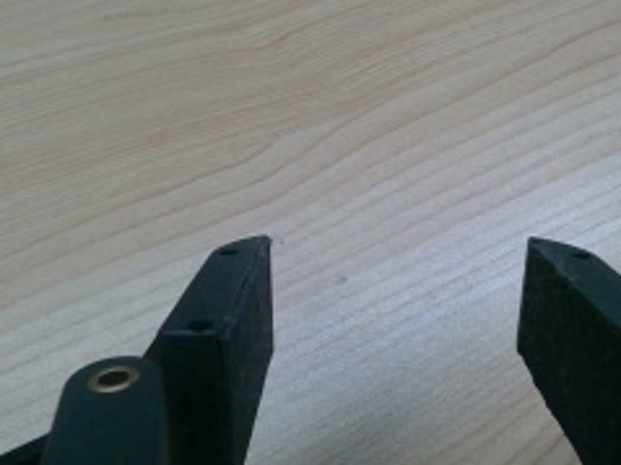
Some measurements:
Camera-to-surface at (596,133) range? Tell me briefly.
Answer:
Somewhere near 0.181 meters.
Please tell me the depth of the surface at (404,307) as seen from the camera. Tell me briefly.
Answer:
Around 0.150 meters.
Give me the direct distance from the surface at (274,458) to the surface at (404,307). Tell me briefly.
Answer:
Roughly 0.051 meters.
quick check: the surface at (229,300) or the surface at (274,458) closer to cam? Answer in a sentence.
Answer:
The surface at (229,300) is in front.
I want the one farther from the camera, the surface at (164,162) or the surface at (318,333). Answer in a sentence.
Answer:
The surface at (164,162), it's more distant.
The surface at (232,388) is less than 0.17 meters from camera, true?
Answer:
yes
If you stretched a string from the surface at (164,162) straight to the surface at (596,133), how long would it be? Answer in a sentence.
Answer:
My estimate is 0.141 meters.
